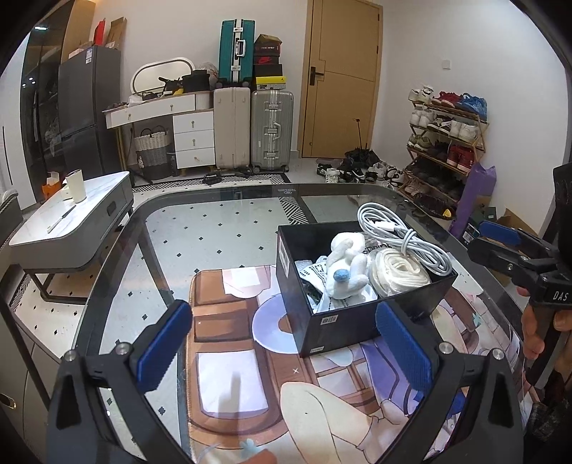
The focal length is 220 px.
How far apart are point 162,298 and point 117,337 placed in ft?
0.277

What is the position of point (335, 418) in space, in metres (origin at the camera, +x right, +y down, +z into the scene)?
(0.042, 0.153, 0.134)

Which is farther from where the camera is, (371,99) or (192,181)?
(371,99)

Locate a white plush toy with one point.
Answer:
[345,266]

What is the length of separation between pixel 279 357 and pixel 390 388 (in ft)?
0.374

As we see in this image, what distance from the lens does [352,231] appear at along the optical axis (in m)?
0.258

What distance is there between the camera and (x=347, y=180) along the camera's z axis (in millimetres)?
1621

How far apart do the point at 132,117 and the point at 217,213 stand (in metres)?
1.670

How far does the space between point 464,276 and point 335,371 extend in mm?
290

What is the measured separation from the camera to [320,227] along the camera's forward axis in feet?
0.810

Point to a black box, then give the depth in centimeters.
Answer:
(357, 321), 16.6 centimeters

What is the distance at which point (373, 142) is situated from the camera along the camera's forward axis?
234.6 cm

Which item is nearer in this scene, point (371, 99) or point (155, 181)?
point (155, 181)

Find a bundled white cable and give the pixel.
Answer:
(400, 237)

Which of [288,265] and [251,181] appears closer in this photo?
[288,265]

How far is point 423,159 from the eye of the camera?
1565 millimetres

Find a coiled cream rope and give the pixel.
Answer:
(397, 271)

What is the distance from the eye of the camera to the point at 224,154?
1704 mm

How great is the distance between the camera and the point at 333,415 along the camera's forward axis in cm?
13.7

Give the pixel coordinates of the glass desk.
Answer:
(171, 228)

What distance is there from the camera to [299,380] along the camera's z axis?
0.543 feet

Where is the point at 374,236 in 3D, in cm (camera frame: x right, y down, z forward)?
(9.9, -0.1, 23.0)

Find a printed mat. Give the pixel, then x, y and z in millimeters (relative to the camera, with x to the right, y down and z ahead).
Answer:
[228,357], at (-52, 113, 180)
